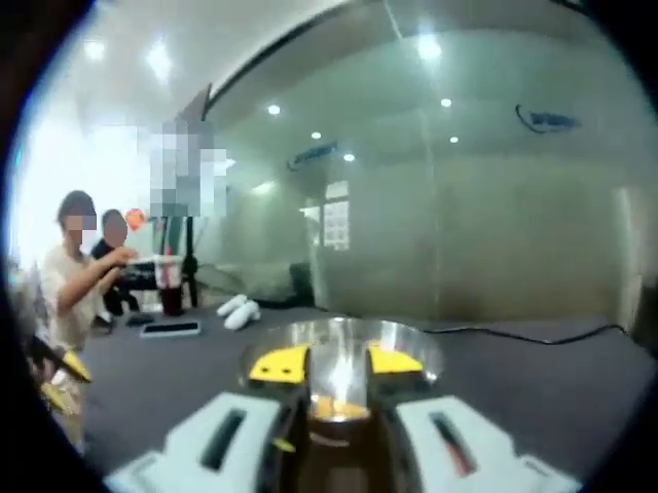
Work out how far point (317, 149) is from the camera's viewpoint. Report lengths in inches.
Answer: About 27.5 in
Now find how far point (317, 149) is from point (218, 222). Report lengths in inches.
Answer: About 30.7 in
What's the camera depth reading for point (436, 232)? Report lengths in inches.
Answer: About 19.6 in
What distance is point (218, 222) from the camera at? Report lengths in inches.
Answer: About 44.2 in
